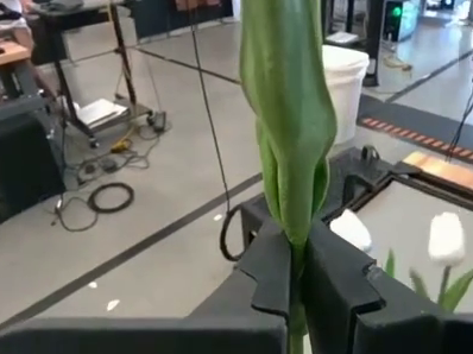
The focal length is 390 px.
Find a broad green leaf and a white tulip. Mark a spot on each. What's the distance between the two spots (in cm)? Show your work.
Broad green leaf: pixel (456, 291), depth ≈ 33.4 cm
White tulip: pixel (446, 229), depth ≈ 33.2 cm
Offset in the image plane ≈ 5.5 cm
Depth offset = 33.4 - 33.2 = 0.2 cm
Distance = √(offset in the image plane² + depth offset²) = √(5.5² + 0.2²) = 5.5 cm
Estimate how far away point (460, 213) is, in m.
0.799
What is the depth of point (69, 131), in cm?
304.4
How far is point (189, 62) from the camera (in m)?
4.421
